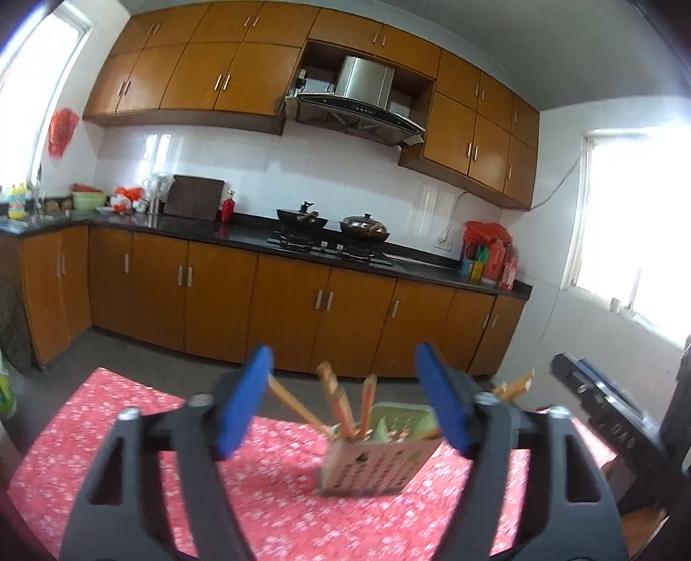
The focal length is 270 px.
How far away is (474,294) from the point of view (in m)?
1.594

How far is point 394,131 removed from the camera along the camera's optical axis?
4.826ft

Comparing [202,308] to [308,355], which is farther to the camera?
[308,355]

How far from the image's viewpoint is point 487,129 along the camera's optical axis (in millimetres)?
1517

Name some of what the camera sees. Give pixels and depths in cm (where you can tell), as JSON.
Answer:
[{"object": "red cloth", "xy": [79, 446]}, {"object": "holder", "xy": [372, 458], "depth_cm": 25.5}]

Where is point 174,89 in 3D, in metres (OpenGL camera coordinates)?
(-1.059, 1.197, -1.059)

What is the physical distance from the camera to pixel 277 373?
1520 mm

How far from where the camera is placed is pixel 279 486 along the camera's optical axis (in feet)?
0.908

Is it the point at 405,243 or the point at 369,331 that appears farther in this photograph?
the point at 405,243

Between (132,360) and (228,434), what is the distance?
1656mm

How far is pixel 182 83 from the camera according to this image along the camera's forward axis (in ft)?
3.474

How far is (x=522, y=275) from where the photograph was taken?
71.17 inches

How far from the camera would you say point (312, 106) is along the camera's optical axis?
1.310m

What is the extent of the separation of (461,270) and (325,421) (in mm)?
1527

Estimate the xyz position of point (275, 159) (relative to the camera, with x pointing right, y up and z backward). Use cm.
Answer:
(-48.0, 85.3, -167.4)

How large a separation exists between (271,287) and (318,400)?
0.674 m

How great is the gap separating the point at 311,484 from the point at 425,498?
0.579 feet

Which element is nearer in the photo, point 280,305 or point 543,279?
point 280,305
